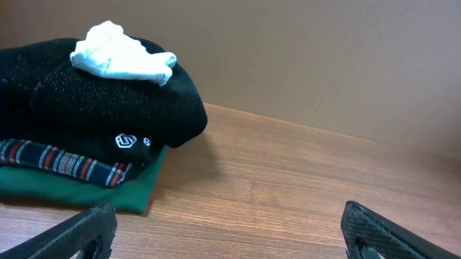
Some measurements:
Approach-axis distance from fingertips to the black garment at (x=83, y=103), please. Use a full sentence. Answer: In the pointing direction, the distance still to close between the jaws and the black garment at (x=83, y=103) is 15.9 centimetres.
Approach-axis distance from fingertips to the striped cloth at (x=23, y=153), please. Use a full sentence. Answer: In the pointing direction, the distance still to close between the jaws and the striped cloth at (x=23, y=153) is 14.6 centimetres.
Must the end effector translate rightward to align with the striped cloth at (x=23, y=153)? Write 1 for yes and 0 for no. Answer: 0
Give the horizontal offset in the image from the fingertips to the black garment at (x=83, y=103). Use a full sentence. Answer: The off-center distance of the black garment at (x=83, y=103) from the gripper centerline is 15.3 centimetres to the left.
